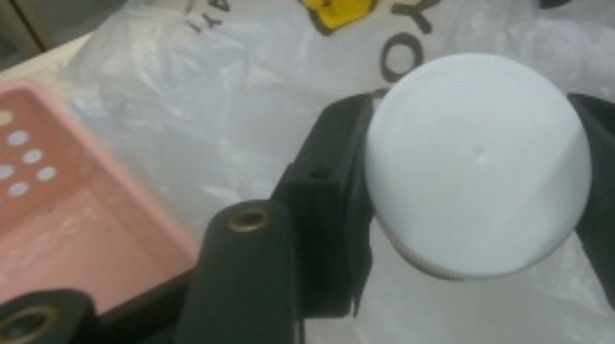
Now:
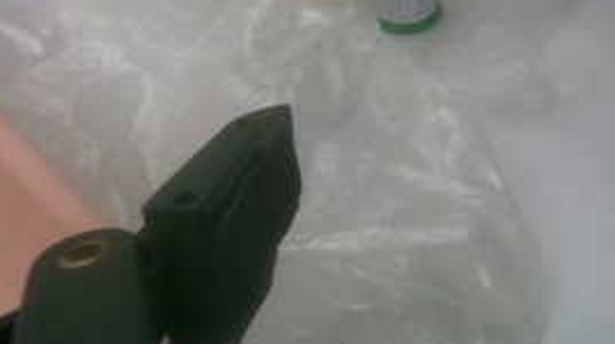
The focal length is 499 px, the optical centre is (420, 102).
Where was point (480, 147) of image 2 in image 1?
[553, 314]
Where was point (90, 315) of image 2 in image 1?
on the gripper
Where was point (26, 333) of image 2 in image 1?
on the gripper
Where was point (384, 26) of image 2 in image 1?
hidden
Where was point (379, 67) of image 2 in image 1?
hidden
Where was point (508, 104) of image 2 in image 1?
[571, 273]
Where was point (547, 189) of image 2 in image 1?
out of view
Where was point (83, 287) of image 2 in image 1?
on the gripper
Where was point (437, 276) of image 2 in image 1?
out of view
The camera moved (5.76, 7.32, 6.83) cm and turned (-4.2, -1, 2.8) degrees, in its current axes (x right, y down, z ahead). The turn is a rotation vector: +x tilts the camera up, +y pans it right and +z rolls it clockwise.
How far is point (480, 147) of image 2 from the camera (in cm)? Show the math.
Same point in image 1: (553, 314)
Lens distortion: small
Corrected for the turn = (553, 314) rotated by (4.2, 1, -2.8) degrees = (568, 266)
Parallax in y = 266 - 147 = 119 px
Pixels from centre = 266 - 102 = 164 px
Depth = (focal length · move down - pixels from centre · move ahead) / parallax = (499 · 7.32 - 164 · 6.83) / 119 = (3652.68 - 1120.12) / 119 = 2532.56 / 119 = 21.3 cm
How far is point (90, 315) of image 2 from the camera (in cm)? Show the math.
Same point in image 1: it moves with the camera, so can't triangulate
Estimated depth ≈ 5.2 cm
